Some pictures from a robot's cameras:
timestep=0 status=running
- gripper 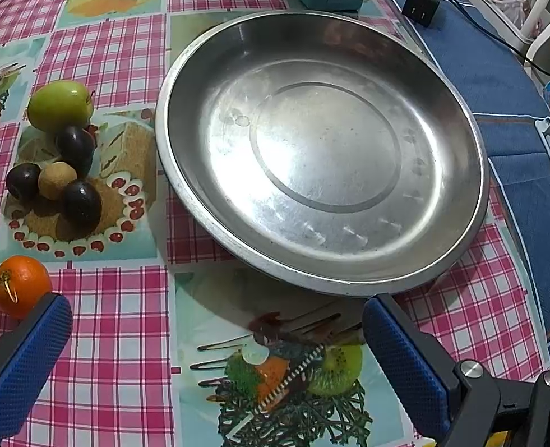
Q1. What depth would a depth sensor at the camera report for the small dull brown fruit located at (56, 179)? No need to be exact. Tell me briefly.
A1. Around 179 mm.

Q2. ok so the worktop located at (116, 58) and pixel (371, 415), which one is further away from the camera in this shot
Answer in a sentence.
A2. The worktop located at (116, 58) lies farther out.

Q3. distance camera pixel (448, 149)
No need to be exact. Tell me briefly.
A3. Depth: 241 mm.

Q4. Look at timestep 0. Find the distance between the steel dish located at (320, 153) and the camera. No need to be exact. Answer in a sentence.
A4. I'd say 237 mm.

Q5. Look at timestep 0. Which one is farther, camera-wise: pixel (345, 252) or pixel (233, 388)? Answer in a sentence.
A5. That's pixel (345, 252).

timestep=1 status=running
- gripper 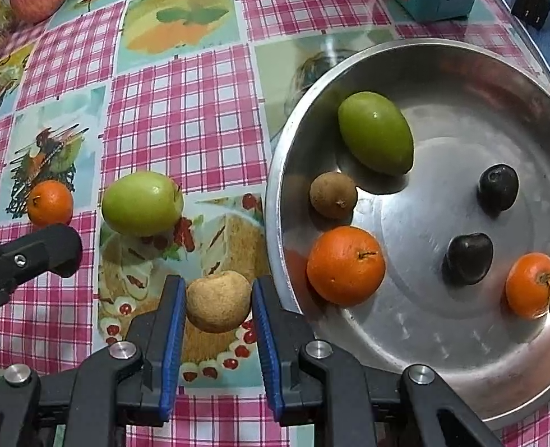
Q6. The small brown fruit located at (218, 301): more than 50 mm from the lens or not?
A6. yes

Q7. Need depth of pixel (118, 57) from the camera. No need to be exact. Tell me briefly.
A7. Roughly 263 mm from the viewpoint.

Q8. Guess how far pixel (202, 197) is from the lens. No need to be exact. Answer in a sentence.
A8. I'd estimate 215 mm.

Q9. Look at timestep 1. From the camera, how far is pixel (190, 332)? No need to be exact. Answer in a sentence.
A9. It's 190 mm away.

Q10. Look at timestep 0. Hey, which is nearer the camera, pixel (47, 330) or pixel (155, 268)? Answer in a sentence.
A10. The closer one is pixel (47, 330).

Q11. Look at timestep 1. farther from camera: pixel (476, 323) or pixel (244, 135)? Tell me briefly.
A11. Pixel (244, 135), I'd say.

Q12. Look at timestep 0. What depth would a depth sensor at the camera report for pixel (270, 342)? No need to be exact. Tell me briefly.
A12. Depth: 175 mm.

